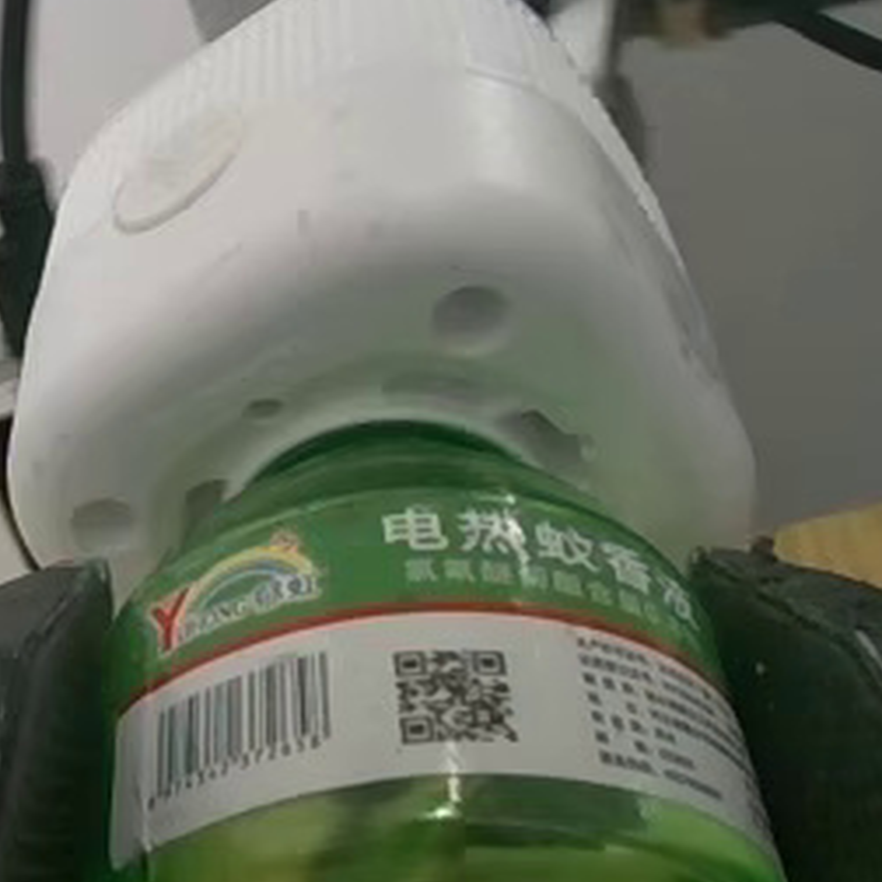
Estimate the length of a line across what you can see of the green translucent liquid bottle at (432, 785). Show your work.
True size ≈ 3.5 cm
Opposite edges: (117, 785), (750, 785)
Apparent size = 750 - 117 = 633 px
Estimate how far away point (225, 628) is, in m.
0.078
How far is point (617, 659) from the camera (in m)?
0.076
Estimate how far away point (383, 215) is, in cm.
9.1
